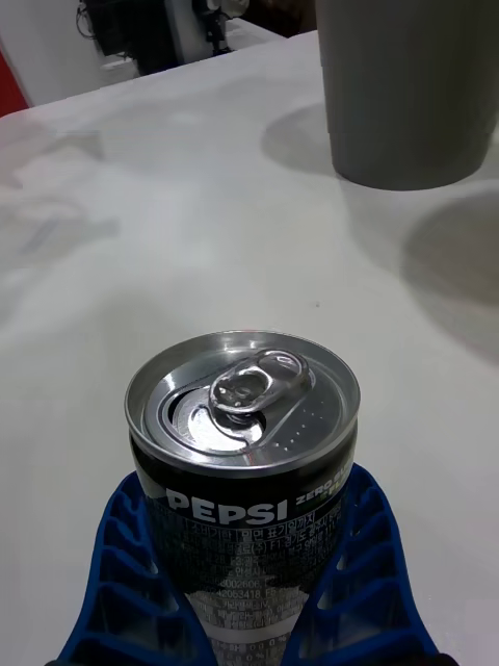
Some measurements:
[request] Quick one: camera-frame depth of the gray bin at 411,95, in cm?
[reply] approximately 32.7 cm
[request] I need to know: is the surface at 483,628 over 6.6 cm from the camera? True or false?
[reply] true
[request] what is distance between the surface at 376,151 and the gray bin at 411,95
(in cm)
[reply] approximately 5.4 cm
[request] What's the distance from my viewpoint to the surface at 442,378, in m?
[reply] approximately 0.242 m
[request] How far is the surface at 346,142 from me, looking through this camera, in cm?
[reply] approximately 39.0 cm
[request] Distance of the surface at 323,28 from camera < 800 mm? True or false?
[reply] true
